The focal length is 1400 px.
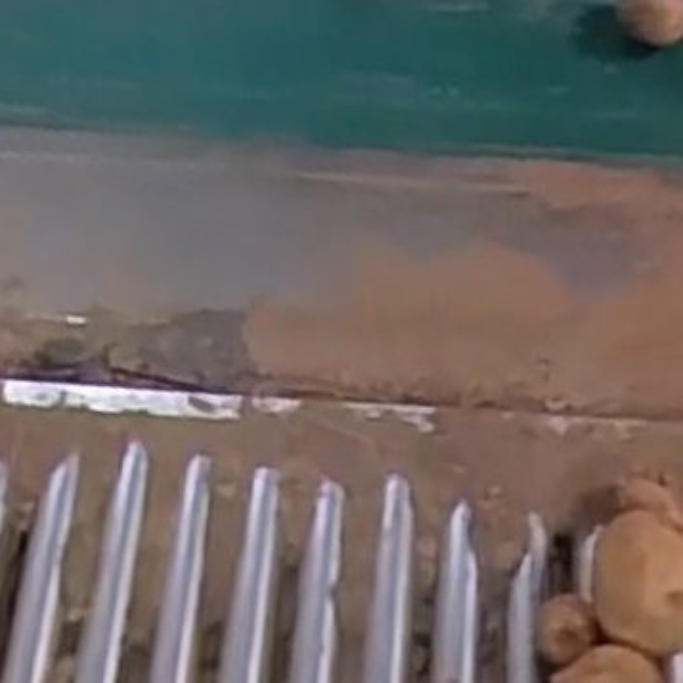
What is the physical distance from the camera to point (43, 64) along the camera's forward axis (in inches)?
32.33

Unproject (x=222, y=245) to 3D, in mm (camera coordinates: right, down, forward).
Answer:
(-55, -44, 660)

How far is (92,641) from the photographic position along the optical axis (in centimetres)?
52.2

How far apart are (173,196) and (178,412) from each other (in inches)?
7.04

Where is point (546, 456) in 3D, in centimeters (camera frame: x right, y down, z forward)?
(8.0, 4.5, 53.8)

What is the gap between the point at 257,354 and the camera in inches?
23.31

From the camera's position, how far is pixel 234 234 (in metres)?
0.674

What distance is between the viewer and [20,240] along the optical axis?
659 mm

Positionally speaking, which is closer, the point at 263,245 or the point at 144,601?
the point at 144,601

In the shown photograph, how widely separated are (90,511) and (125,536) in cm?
1.8

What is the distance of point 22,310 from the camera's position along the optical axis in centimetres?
61.9

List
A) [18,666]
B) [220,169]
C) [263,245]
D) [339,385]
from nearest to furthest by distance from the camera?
[18,666] < [339,385] < [263,245] < [220,169]

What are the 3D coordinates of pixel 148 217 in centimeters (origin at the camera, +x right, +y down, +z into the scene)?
(-9.2, -5.9, 68.2)

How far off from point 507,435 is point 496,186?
21.3cm

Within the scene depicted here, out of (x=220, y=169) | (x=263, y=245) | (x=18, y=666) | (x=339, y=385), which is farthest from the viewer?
(x=220, y=169)

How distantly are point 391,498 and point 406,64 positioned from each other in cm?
34.3

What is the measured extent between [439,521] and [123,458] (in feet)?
0.414

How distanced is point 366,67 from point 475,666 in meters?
0.399

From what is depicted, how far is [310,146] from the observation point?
0.774m

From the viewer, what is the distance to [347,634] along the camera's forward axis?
520 mm

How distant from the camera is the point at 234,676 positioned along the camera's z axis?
51.3 cm

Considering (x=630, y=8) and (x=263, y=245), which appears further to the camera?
(x=630, y=8)

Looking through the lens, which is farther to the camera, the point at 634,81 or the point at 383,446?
the point at 634,81
